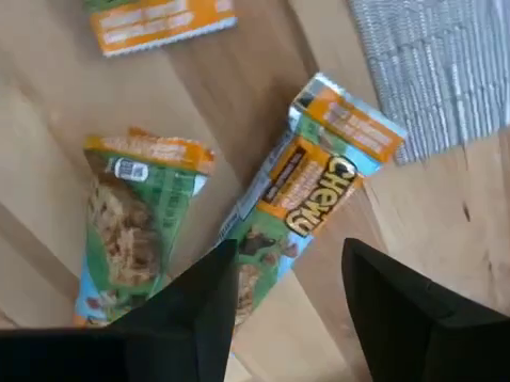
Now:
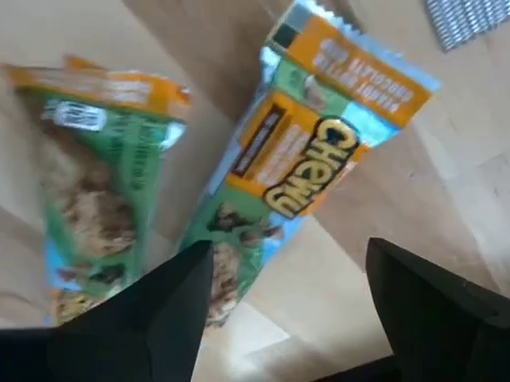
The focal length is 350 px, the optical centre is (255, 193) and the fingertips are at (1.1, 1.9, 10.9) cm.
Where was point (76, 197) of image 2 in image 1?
[118, 233]
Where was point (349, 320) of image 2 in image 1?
[305, 365]
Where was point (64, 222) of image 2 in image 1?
[105, 254]
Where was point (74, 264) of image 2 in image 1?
[104, 292]
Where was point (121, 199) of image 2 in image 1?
[153, 234]
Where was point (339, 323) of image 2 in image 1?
[295, 367]
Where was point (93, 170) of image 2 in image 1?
[135, 210]
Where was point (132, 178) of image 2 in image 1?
[165, 218]
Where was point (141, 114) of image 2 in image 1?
[175, 169]
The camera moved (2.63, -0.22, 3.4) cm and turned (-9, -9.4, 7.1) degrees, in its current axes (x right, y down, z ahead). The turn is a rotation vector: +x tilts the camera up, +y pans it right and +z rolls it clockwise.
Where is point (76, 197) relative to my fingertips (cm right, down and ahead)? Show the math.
Match in image 1: (118, 233)
Lens distortion: small
Corrected for the turn = (118, 233) rotated by (9, 9.4, -7.1) degrees = (184, 190)
Parallax in x = 184 - 76 = 108 px
Pixels from centre = 184 - 255 = -71 px
Depth = (focal length * move right - pixels from centre * move ahead) / parallax = (350 * 2.63 - (-71) * 3.4) / 108 = (920.5 - (-241.4)) / 108 = 1161.9 / 108 = 10.8 cm
Right of the camera = (x - centre x) * depth / focal length = (76 - 255) * 10.8 / 350 = -5.5 cm
Down from the camera = (y - centre y) * depth / focal length = (197 - 193) * 10.8 / 350 = 0.1 cm
Offset = (right, down, depth) - fingertips = (-5.5, 0.1, 10.8) - (1.1, 1.9, 10.9) = (-6.6, -1.8, -0.1) cm
Between the fingers? no
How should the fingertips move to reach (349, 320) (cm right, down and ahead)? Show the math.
Match in image 1: (305, 365)
Lens distortion: small
Corrected for the turn = (305, 365) rotated by (9, 9.4, -7.1) degrees = (378, 296)
Parallax in x = 378 - 349 = 29 px
Pixels from centre = 378 - 255 = 123 px
Depth = (focal length * move right - pixels from centre * move ahead) / parallax = (350 * 2.63 - 123 * 3.4) / 29 = (920.5 - 418.2) / 29 = 502.3 / 29 = 17.3 cm
Right of the camera = (x - centre x) * depth / focal length = (349 - 255) * 17.3 / 350 = 4.6 cm
Down from the camera = (y - centre y) * depth / focal length = (320 - 193) * 17.3 / 350 = 6.3 cm
Offset = (right, down, depth) - fingertips = (4.6, 6.3, 17.3) - (1.1, 1.9, 10.9) = (3.5, 4.4, 6.4) cm
Between the fingers? no
